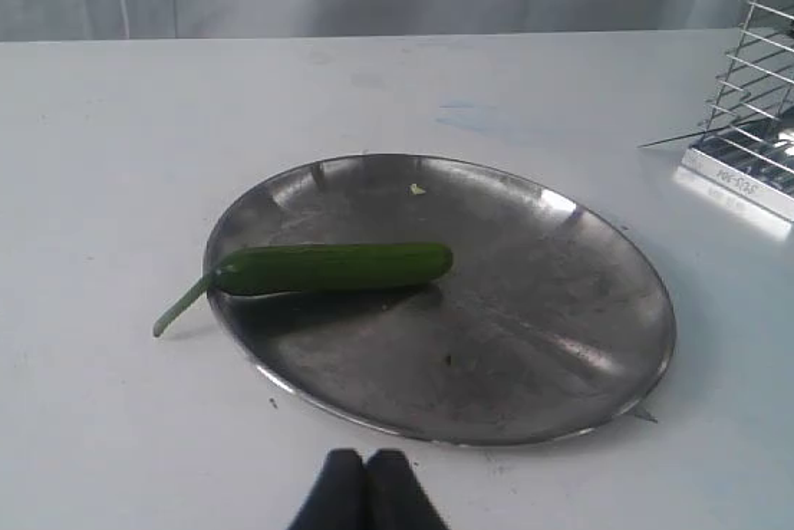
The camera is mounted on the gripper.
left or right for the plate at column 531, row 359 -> Right.
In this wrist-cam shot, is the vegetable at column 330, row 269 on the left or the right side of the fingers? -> Left.
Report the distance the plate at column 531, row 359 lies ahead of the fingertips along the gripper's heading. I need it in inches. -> 8.3 in.
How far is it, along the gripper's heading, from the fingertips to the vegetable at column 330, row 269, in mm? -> 233 mm.
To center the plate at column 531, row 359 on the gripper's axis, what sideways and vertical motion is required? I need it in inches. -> 3.3 in right, then 2.7 in down.
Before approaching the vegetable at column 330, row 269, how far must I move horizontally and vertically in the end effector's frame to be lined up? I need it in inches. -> 0.6 in left, then 1.2 in down.
